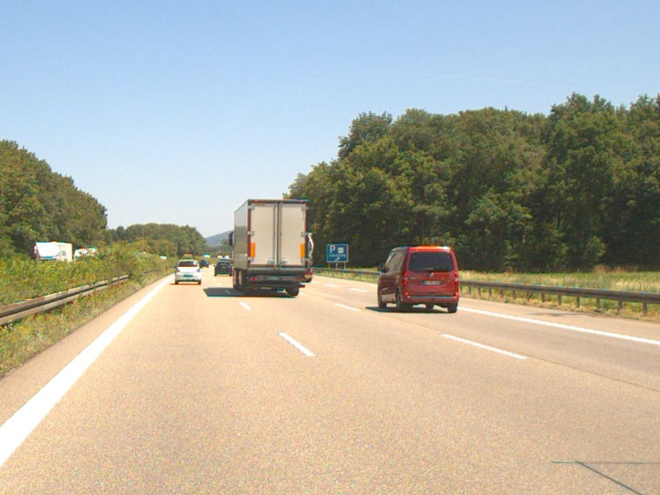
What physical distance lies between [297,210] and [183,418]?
37479 mm

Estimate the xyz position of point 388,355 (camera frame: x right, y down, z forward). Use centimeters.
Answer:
(94, 167, 1898)

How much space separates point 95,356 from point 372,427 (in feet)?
27.0

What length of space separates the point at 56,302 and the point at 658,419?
17626mm

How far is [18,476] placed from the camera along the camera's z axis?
7.90 metres

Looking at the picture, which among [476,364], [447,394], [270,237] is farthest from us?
[270,237]

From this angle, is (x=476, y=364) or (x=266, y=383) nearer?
(x=266, y=383)

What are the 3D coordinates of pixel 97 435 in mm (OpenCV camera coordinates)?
(-2018, 1559, 9862)

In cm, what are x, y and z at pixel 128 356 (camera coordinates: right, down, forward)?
(-318, 164, 1804)

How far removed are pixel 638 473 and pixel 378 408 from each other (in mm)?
3916

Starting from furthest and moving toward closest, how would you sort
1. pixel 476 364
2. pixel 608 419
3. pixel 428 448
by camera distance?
pixel 476 364, pixel 608 419, pixel 428 448

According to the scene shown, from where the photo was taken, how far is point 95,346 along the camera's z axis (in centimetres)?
1961

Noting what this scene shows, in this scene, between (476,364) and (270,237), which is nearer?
(476,364)

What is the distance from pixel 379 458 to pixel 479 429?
1998 mm

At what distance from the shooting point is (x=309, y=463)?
868 centimetres

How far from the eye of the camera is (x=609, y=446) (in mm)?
9910

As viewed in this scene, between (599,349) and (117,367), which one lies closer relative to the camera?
(117,367)

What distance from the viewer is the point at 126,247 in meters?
61.6

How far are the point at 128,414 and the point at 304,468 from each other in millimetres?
3258

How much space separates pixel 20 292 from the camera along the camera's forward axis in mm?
21491

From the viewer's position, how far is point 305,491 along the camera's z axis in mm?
7683

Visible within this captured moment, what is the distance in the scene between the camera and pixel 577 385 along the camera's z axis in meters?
14.8

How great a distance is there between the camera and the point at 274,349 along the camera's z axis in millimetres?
19845
